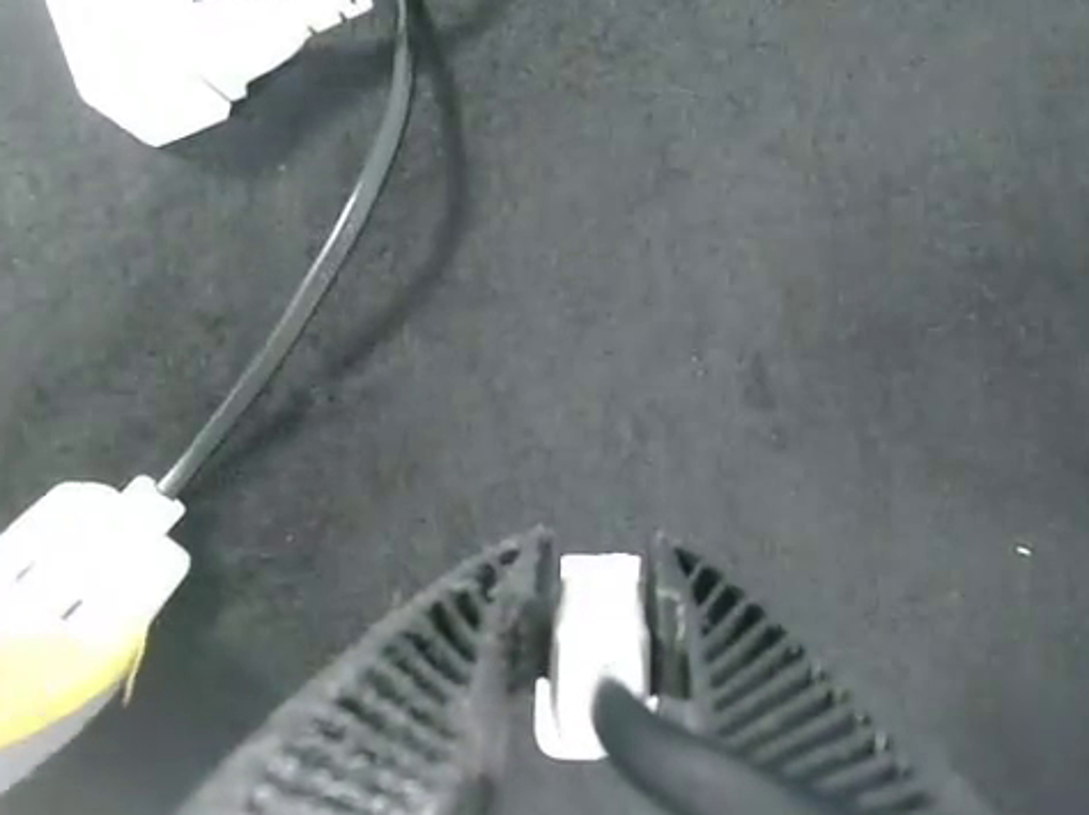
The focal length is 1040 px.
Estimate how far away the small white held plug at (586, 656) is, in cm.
11.6
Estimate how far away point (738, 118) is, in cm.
22.5
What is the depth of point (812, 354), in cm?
22.1
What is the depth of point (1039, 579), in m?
0.22
